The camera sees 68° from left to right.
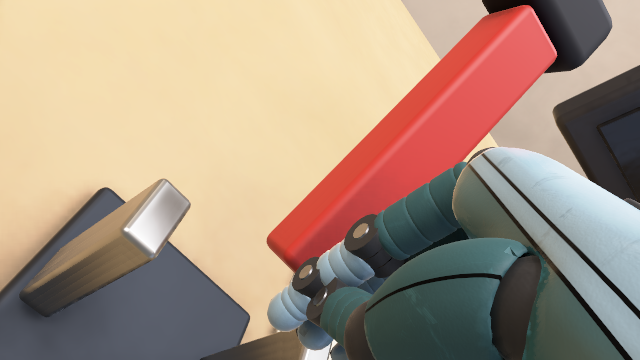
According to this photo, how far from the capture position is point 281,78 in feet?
1.683

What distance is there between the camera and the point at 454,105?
0.193 metres

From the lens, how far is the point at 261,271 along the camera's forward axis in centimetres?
36.8

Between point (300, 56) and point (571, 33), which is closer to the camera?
point (571, 33)

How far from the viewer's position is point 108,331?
0.802 ft

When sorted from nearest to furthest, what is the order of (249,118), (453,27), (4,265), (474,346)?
(474,346)
(4,265)
(249,118)
(453,27)

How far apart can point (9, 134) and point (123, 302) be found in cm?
11.1

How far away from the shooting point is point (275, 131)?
1.516ft

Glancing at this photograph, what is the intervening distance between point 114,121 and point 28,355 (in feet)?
0.518

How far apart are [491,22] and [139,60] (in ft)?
0.850

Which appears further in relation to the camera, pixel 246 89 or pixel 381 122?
pixel 246 89

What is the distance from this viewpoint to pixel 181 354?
0.889 feet

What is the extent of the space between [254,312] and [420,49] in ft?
2.670

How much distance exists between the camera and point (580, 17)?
0.209 meters

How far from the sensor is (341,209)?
180mm

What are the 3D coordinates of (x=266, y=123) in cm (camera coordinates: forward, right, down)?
(45.6, -5.1, -5.4)

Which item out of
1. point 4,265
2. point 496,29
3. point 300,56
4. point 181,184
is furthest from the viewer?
point 300,56

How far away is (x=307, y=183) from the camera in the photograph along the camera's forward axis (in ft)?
1.534

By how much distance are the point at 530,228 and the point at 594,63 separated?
284.0 centimetres

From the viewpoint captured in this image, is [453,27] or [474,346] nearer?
[474,346]

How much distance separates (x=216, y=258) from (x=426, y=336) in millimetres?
272

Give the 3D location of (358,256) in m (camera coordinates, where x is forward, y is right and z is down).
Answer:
(0.132, 0.011, 0.021)

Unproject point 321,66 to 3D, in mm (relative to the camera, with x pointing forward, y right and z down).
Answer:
(603, 2, -143)
